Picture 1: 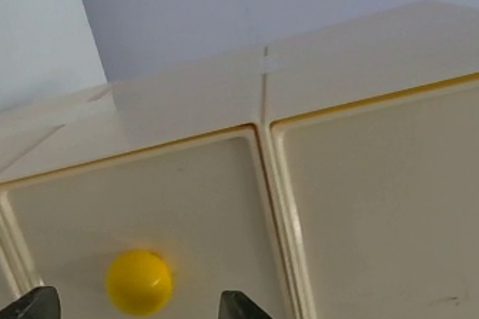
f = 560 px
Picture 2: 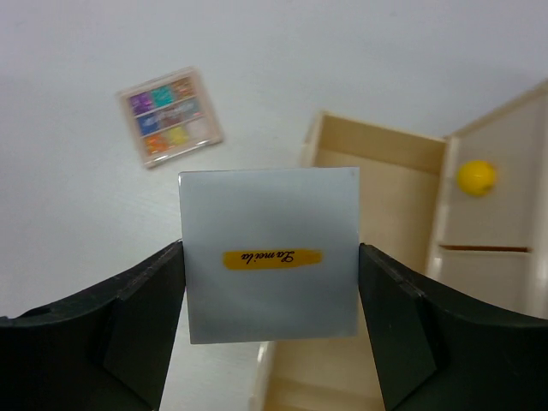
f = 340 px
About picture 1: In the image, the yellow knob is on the left.
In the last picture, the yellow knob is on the right.
